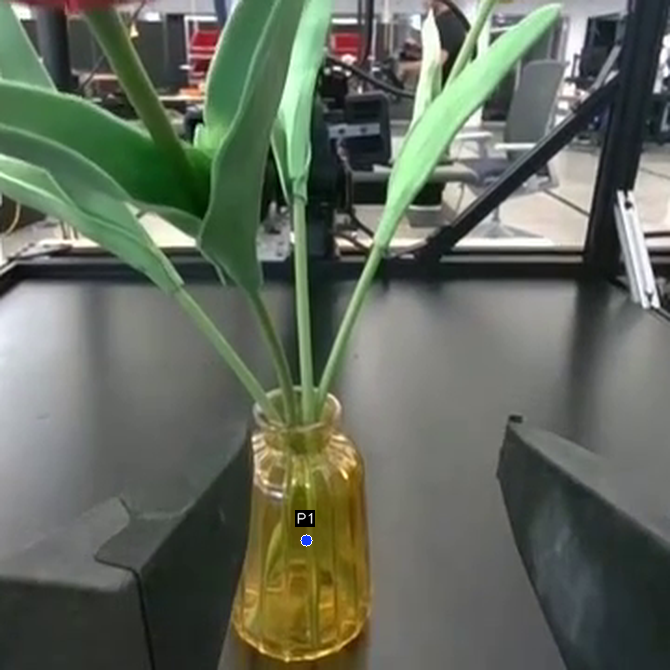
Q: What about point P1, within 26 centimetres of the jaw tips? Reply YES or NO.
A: YES
